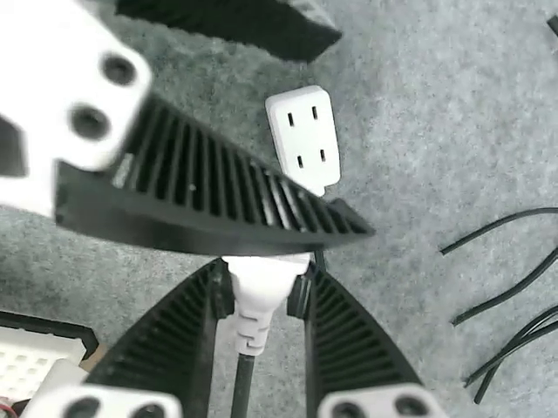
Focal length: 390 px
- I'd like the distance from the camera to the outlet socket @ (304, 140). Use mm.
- About 195 mm.
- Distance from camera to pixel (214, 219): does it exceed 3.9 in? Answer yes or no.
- no
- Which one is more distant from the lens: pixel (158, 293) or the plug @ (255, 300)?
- Pixel (158, 293) lies farther out.
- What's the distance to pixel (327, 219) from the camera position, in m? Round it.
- I'd say 0.09 m.
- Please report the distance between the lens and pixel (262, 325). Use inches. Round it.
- Close to 5 in.
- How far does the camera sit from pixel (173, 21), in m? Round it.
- I'd estimate 0.10 m.
